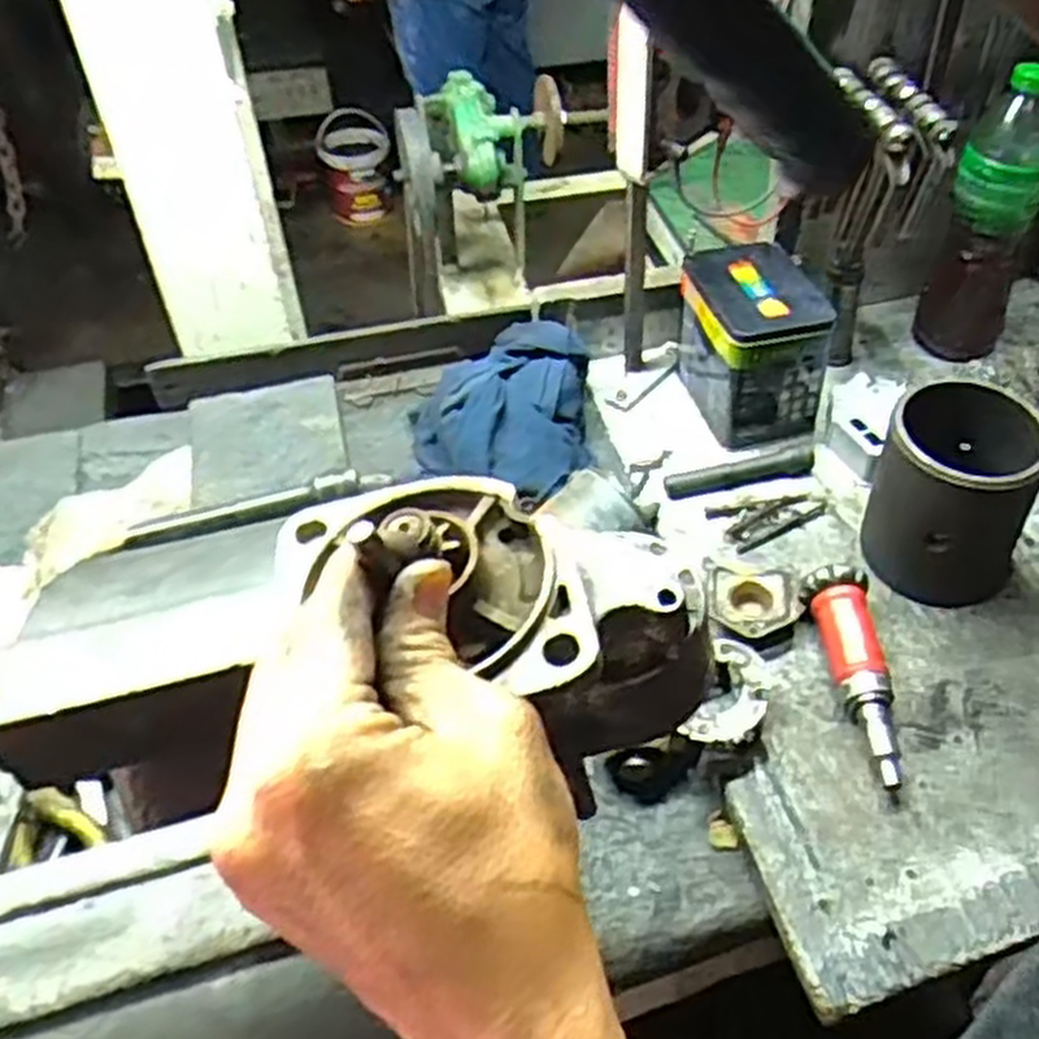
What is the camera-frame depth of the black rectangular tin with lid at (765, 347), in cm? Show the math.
Edges: (756, 244), (756, 445)
True size across the line of sight: about 17.8 cm
Size in pixels = 445 - 244 = 201 px
Focal length: about 990 px
Distance = focal length * true size / size in pixels = 990 * 17.8 / 201 = 87.7 cm
